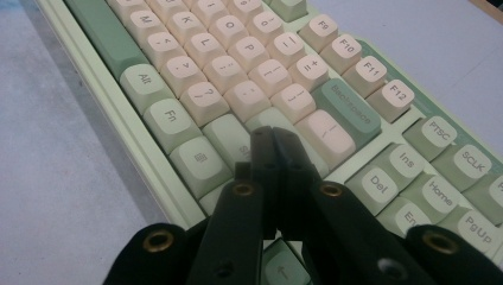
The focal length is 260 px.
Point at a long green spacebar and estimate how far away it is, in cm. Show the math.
Location: (119, 51)
Edges: (91, 41), (119, 22)
Apparent size = √((119 - 91)² + (41 - 22)²) = 34 px
Physical size ≈ 1.7 cm
Distance = focal length × physical size / apparent size = 260 × 1.7 / 34 = 13.0 cm
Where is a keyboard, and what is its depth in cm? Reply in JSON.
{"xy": [203, 70], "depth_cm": 13.1}
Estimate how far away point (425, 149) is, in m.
0.126
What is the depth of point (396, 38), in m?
0.228
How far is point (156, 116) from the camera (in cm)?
10.9
